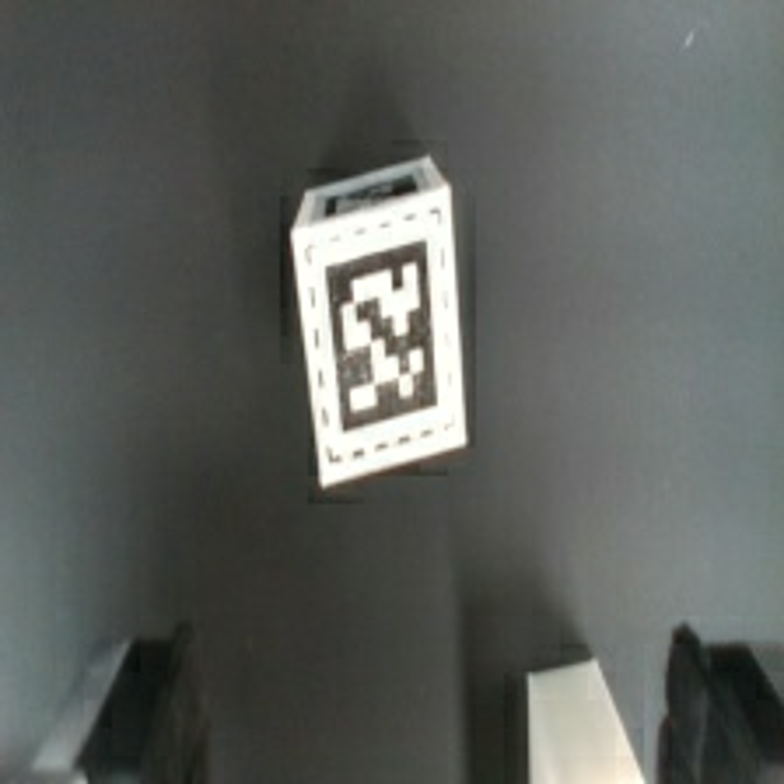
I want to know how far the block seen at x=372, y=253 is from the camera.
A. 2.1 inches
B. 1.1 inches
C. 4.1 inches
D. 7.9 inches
C

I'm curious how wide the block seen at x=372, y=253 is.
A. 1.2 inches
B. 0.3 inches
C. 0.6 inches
A

